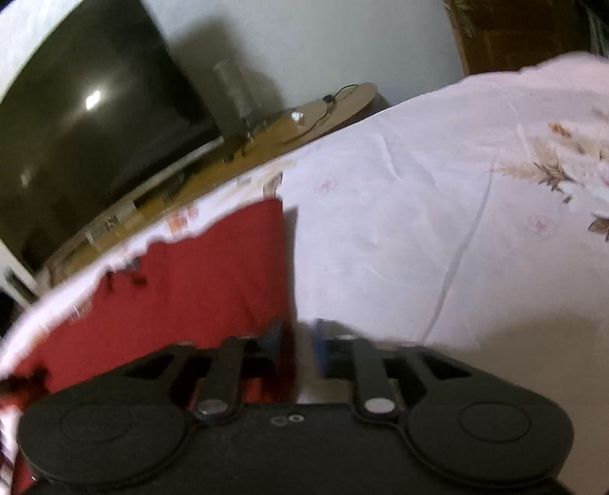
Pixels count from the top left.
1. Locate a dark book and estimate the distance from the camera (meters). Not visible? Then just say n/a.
n/a
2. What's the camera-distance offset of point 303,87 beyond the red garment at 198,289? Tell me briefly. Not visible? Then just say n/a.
By about 0.698 m.
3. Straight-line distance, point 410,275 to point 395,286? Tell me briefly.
Roughly 0.012 m.
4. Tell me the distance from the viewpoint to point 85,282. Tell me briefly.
Somewhere near 0.375 m.
